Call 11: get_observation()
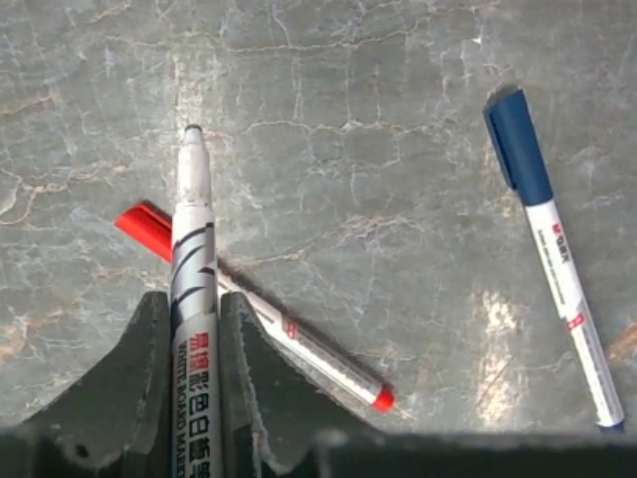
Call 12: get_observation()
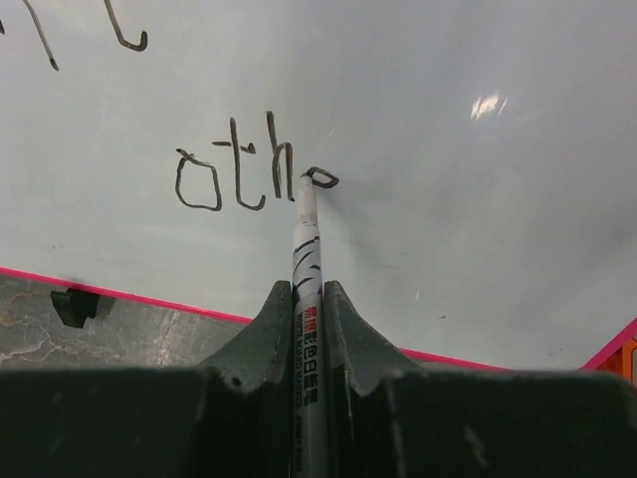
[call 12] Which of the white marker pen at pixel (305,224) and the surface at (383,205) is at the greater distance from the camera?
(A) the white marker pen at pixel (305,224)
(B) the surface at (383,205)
(B)

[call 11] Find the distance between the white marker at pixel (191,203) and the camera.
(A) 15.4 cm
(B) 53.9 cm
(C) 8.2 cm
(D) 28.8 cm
(A)

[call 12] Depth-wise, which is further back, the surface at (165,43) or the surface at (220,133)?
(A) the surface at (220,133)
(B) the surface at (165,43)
(A)

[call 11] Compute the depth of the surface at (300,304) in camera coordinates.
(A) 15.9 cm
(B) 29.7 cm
(B)

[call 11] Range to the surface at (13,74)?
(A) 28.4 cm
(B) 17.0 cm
(A)

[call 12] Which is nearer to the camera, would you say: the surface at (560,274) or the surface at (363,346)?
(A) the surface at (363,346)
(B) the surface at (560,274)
(A)

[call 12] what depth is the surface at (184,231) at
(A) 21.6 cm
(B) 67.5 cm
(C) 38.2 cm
(A)

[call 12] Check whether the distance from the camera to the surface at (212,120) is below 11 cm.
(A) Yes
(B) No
(B)

